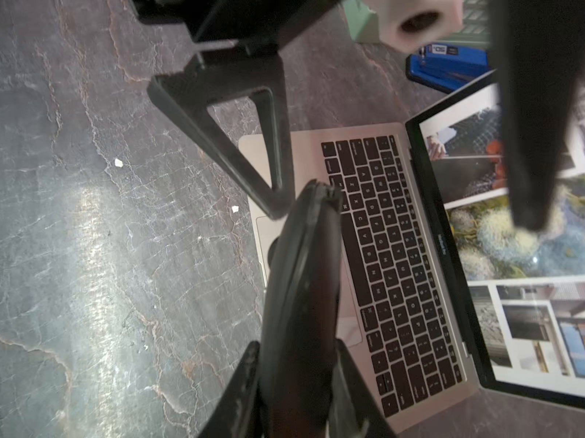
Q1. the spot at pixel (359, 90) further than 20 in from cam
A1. no

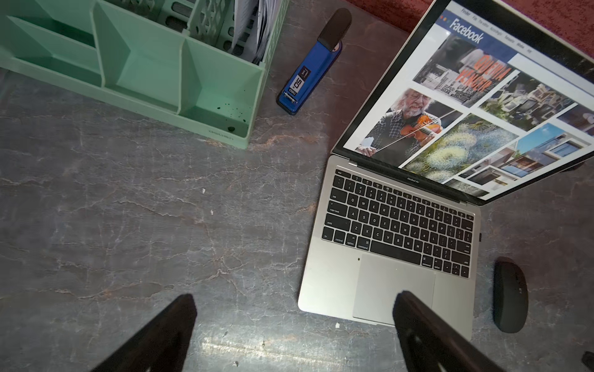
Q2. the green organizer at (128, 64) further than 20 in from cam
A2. no

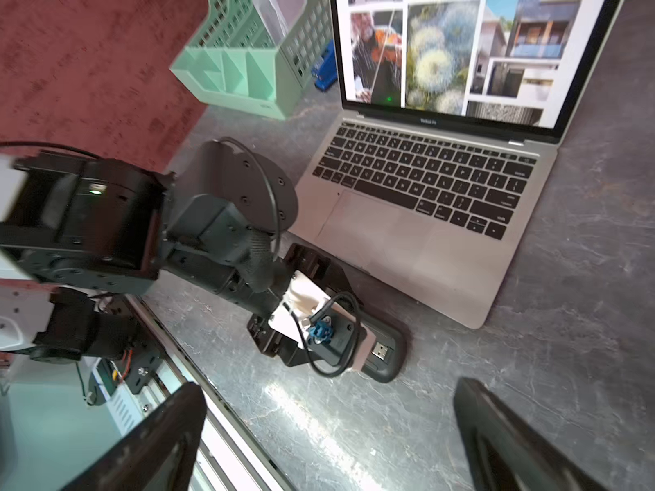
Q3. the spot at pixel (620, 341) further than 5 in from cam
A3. yes

